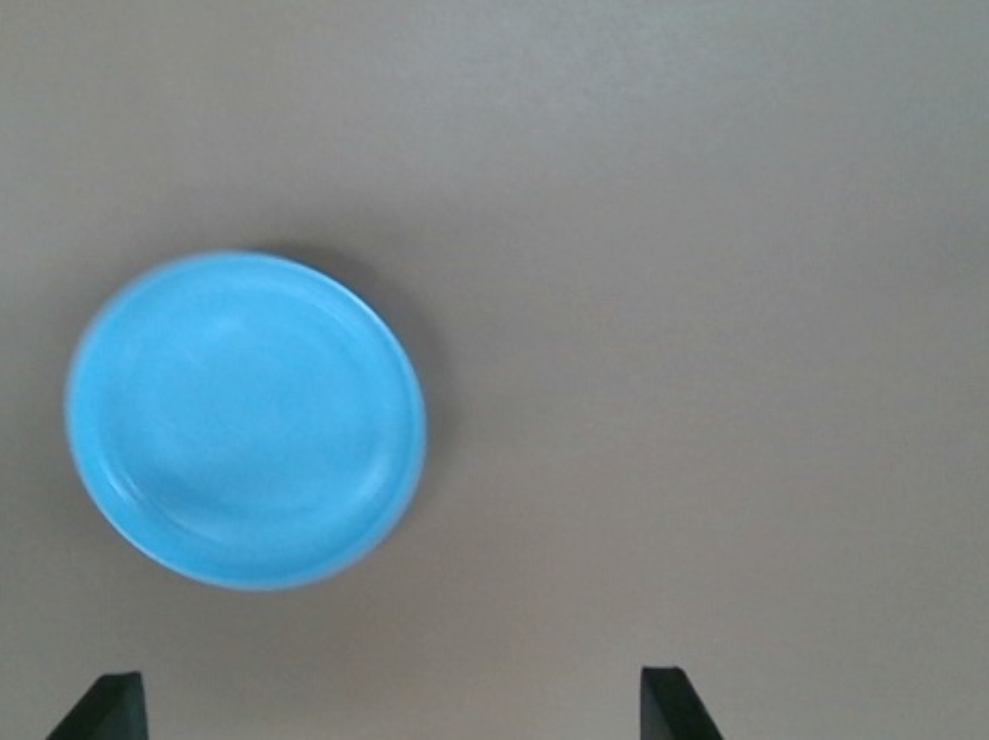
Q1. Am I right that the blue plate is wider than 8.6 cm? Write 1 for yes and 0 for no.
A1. 1

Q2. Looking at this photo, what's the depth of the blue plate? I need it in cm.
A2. 48.8 cm.

